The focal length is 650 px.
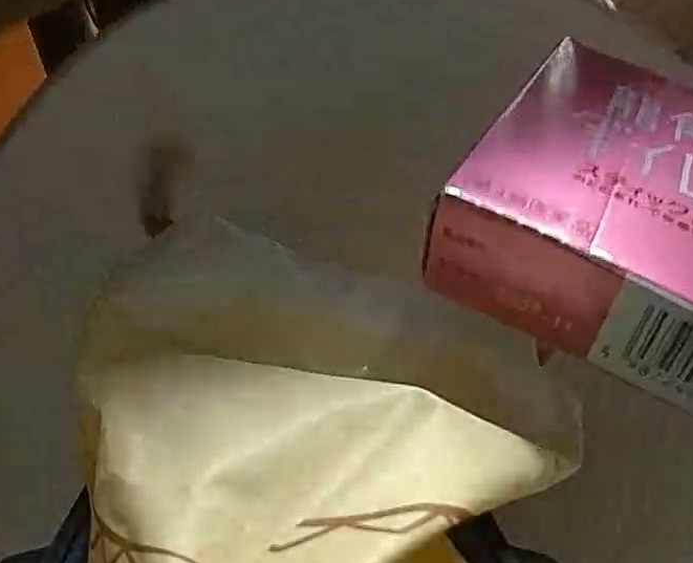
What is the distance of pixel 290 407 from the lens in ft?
0.268

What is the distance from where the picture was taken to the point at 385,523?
7.1 cm

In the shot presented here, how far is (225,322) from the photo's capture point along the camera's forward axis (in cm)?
9.0

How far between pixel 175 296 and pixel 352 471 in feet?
0.119

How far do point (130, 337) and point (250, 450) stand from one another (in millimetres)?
28

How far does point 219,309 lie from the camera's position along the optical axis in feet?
0.297

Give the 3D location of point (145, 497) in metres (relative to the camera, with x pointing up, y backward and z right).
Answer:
(-0.026, -0.071, -0.024)

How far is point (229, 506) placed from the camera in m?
0.071

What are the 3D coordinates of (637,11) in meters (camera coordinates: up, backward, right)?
(0.569, -1.163, 0.617)

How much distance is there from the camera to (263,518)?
2.81 inches

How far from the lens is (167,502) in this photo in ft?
0.231

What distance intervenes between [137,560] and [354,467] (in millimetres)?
29

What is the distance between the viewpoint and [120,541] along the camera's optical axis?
7.0 centimetres

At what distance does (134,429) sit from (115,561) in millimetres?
17

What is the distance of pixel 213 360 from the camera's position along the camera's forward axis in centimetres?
8.9

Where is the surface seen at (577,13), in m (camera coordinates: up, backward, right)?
(0.078, -0.167, 0.068)
